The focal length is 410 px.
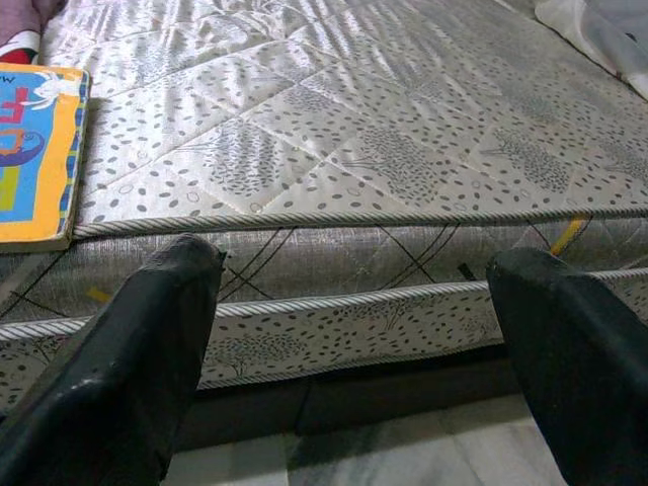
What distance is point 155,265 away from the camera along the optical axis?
7.5cm

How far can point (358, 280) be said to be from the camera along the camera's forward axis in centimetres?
33.9

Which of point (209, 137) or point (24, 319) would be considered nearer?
point (24, 319)

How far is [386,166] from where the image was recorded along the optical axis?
0.380 meters

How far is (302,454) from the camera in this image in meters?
0.585

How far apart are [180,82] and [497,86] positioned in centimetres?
40.6

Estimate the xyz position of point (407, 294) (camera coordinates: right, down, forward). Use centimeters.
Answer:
(7.2, 4.8, 36.0)

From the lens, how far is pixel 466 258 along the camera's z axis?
0.364 meters

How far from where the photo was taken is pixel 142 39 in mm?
464

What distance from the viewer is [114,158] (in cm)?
32.7

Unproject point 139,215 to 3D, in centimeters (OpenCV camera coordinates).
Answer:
(-13.2, -1.7, 29.3)

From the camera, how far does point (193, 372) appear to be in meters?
0.082

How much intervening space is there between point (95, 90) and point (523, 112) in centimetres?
48.0

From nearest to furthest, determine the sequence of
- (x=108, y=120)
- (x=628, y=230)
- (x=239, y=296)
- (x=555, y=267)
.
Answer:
(x=555, y=267) → (x=239, y=296) → (x=108, y=120) → (x=628, y=230)

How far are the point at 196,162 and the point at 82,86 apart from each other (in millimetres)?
120

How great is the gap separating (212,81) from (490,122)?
1.033 feet

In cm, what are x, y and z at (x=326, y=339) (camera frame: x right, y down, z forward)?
(0.2, 9.5, 38.8)

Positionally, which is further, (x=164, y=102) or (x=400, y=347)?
(x=400, y=347)

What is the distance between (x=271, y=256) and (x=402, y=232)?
0.355 feet

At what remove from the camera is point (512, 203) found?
1.251ft

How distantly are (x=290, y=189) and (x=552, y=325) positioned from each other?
279mm

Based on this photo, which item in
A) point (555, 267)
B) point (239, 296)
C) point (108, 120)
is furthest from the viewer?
point (108, 120)
